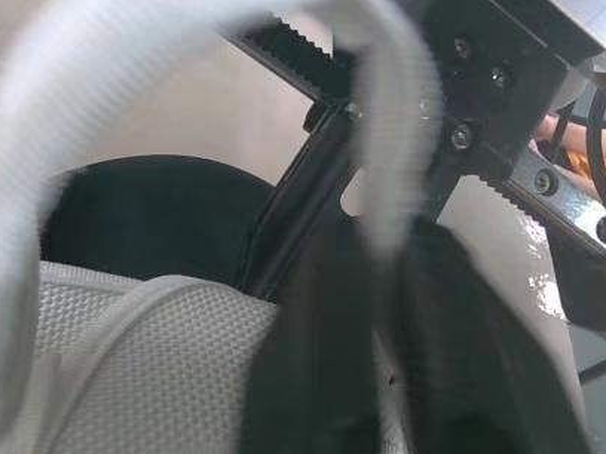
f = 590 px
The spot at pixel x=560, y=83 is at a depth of 10.7 cm.
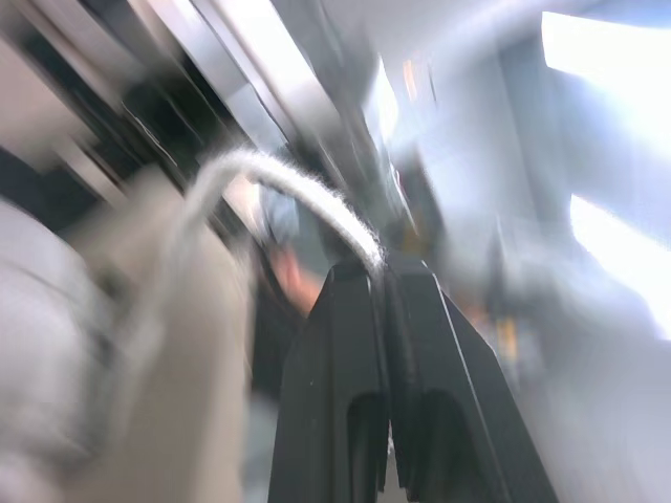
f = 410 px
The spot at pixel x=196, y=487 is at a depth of 19.4 cm.
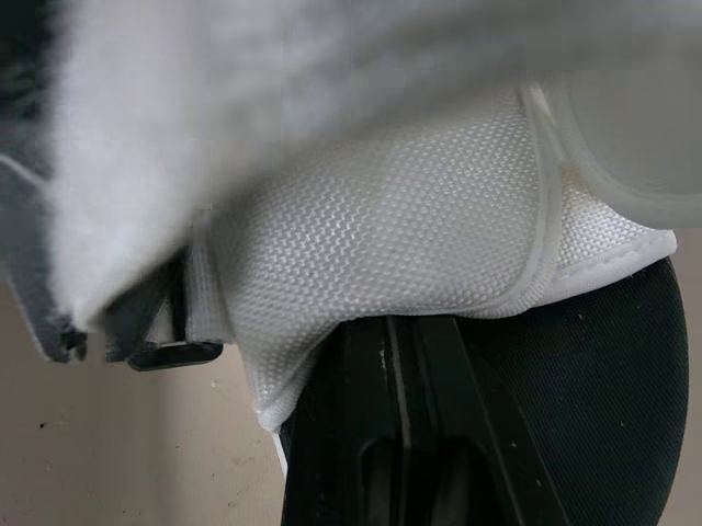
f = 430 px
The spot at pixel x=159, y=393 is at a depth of 10.7 cm.
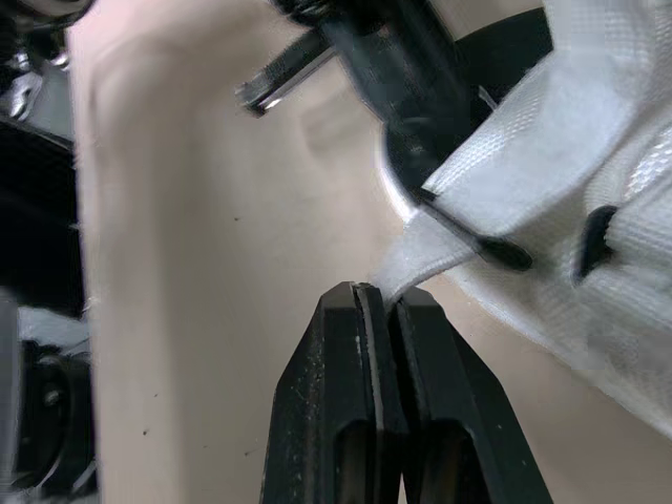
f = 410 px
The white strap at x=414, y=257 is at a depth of 8.2 cm.
